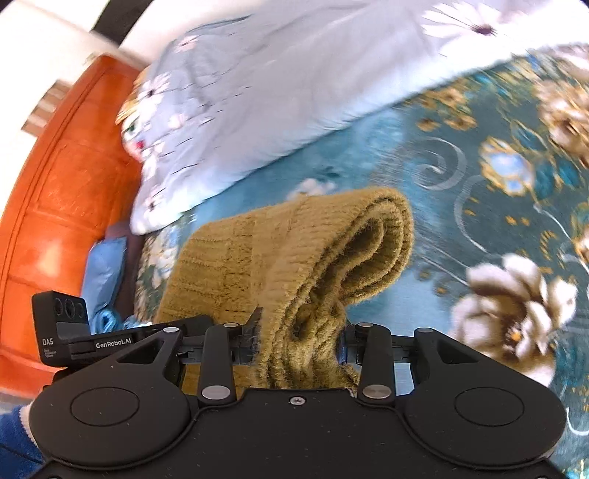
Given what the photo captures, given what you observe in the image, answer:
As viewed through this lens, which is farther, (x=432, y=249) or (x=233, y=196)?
(x=233, y=196)

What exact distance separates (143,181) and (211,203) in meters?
0.46

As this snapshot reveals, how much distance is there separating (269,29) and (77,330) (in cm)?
105.9

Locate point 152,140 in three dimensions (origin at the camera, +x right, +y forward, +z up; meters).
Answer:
(-0.556, 0.878, 0.407)

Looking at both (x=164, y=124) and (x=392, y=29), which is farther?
(x=164, y=124)

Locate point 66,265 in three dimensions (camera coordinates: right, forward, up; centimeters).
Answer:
(-86.1, 74.2, -6.6)

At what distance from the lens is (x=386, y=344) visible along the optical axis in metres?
0.08

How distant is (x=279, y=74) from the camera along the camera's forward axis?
1.846 feet

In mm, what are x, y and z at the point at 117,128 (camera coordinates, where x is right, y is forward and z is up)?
(-876, 1019, 574)

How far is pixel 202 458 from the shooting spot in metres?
0.04

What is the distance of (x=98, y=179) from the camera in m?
0.92

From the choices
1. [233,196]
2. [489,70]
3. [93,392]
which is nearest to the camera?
[93,392]

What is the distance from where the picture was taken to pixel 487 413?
42mm

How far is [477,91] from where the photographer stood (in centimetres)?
30.5

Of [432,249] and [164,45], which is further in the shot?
[164,45]

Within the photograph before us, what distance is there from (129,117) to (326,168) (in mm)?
1017

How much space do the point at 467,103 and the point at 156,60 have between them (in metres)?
1.31

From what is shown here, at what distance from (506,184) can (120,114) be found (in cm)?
135.9

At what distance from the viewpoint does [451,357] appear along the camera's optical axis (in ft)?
0.24

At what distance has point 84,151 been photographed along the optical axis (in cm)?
87.2

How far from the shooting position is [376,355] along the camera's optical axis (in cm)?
7.5

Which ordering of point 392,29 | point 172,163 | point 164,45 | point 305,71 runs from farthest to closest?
point 164,45 → point 172,163 → point 305,71 → point 392,29

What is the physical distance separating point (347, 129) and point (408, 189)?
0.18 meters
